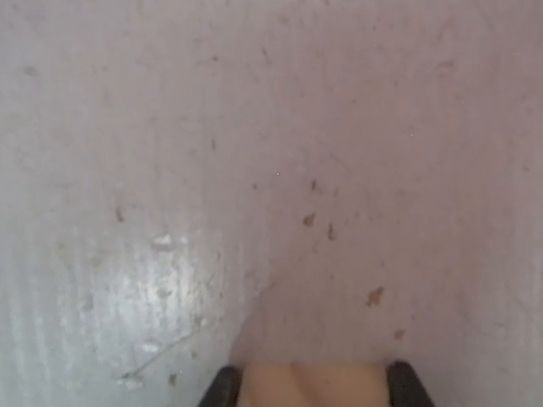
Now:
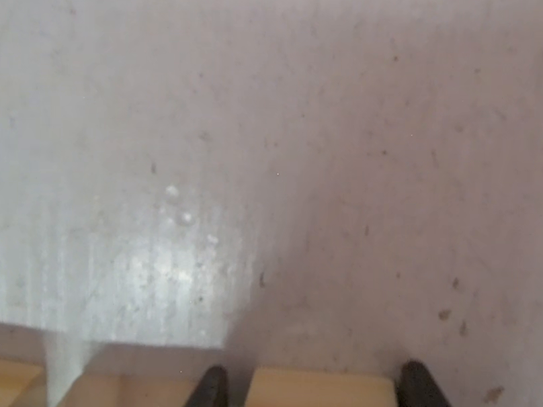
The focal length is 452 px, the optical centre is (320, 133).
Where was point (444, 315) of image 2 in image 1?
[316, 223]
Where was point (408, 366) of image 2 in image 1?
on the gripper
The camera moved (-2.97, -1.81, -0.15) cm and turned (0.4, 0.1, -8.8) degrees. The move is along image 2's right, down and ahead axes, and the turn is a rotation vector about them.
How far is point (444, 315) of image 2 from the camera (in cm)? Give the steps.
Match in image 1: (316, 223)
Lens distortion: small, but non-square pixels can throw off triangulation
Depth by eye ≈ 9.4 cm
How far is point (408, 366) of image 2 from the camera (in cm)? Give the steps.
Match in image 1: it moves with the camera, so can't triangulate
Depth by eye ≈ 9.2 cm
